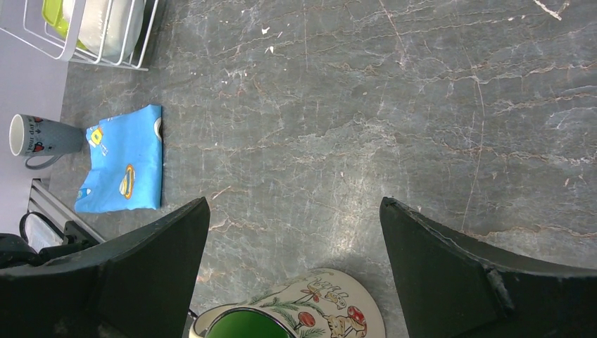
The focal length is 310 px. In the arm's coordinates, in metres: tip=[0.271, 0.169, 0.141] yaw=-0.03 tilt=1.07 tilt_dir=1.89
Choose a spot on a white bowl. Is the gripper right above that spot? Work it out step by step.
White bowl: at (119, 14)
Going straight down, the gripper lands at: (377, 199)
Gap right in the image ≈ -0.313 m
Gap up in the image ≈ 0.236 m
Image right, in the arm's axes = (cos(yaw), sin(yaw)) = (cos(-0.03), sin(-0.03)) = (1.000, -0.030)
Image up, in the arm's axes = (-sin(yaw), cos(yaw)) = (0.030, 1.000)
Move = gap right · image right + gap up · image up = -0.313 · (1.000, -0.030) + 0.236 · (0.030, 1.000) = (-0.306, 0.245) m
New position = tip + move = (0.271, 0.169) + (-0.306, 0.245) = (-0.035, 0.414) m
Length of the move = √((-0.306)² + 0.245²) = 0.392 m
Lined up (within 0.02 m)? 0.392 ≥ 0.02, so no
